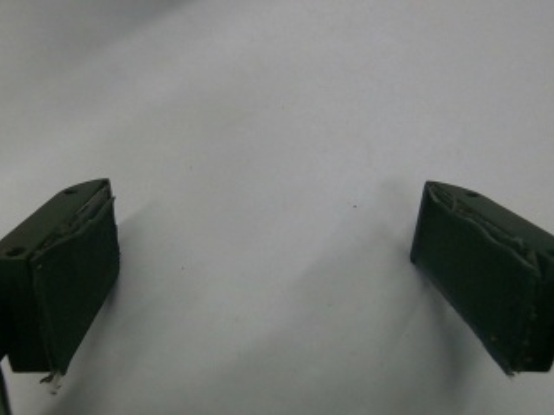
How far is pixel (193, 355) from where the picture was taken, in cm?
Roughly 9.0 centimeters.
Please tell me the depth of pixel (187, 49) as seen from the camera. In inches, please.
Roughly 5.2 inches.
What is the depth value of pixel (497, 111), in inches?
Roughly 5.2 inches.
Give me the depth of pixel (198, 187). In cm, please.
Roughly 10.9 centimeters.
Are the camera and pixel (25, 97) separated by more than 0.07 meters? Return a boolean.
True
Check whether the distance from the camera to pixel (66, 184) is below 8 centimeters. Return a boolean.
False
